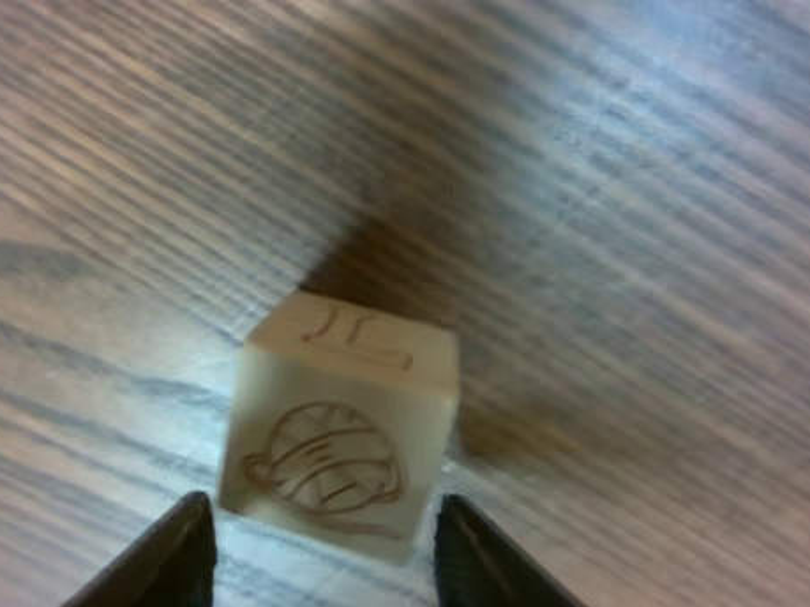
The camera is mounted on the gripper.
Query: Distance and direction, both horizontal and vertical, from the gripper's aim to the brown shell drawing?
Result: Right by 1 mm / up by 16 mm
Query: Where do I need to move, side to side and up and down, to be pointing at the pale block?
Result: Right by 4 mm / up by 27 mm
